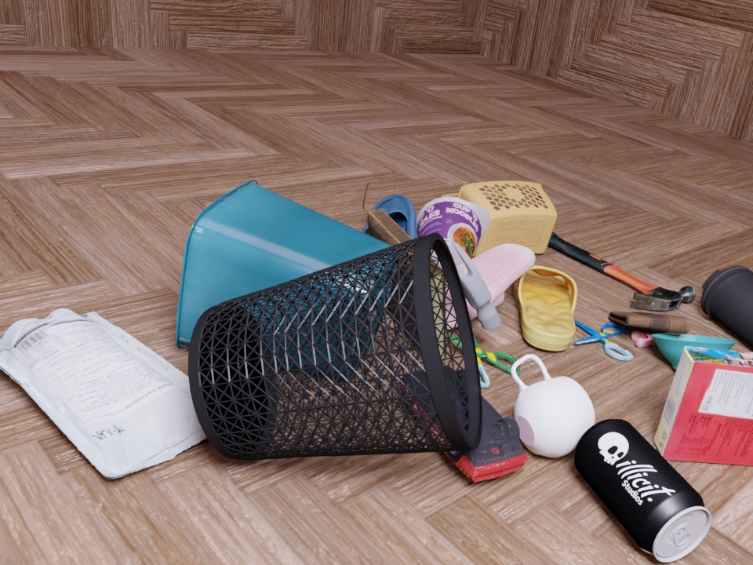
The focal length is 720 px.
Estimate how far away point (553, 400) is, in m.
0.802
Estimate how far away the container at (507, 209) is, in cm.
137.9
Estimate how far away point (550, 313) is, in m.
1.113
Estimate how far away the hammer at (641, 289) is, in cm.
135.6
